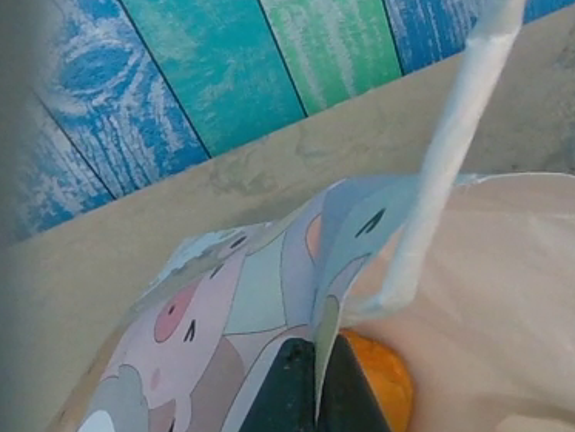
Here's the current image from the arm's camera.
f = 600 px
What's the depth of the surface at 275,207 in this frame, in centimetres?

The surface at 275,207 sits about 46.5 centimetres away.

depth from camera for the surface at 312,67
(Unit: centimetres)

The depth is 50.8 centimetres.

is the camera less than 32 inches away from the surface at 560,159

Yes

